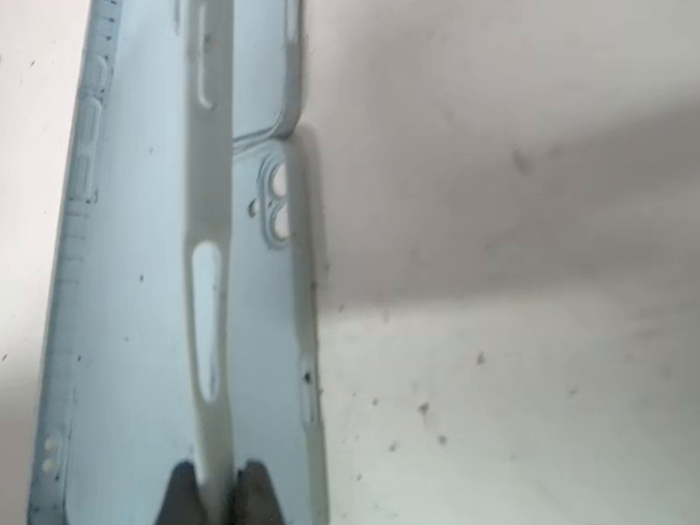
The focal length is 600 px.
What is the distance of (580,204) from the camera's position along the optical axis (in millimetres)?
192

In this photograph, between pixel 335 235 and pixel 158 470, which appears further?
pixel 335 235

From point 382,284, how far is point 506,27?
3.68 inches

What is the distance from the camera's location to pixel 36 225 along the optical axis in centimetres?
42.5

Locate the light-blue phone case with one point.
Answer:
(136,178)

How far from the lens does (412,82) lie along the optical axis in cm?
23.0

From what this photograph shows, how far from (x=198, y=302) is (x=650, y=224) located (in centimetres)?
13.5

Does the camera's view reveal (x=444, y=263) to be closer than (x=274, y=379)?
Yes

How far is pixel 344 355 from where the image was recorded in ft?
0.776

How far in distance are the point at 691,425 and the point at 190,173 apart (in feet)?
0.455

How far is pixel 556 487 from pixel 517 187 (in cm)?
7.9

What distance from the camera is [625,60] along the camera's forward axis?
0.187 meters

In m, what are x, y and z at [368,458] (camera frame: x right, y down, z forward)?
(0.003, 0.061, 0.227)

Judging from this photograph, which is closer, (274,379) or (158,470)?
(158,470)

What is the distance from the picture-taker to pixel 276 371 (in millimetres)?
251

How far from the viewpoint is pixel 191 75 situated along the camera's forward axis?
9.6 centimetres

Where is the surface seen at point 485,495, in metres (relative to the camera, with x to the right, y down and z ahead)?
(0.036, 0.061, 0.202)

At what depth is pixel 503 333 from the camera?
20.2 centimetres
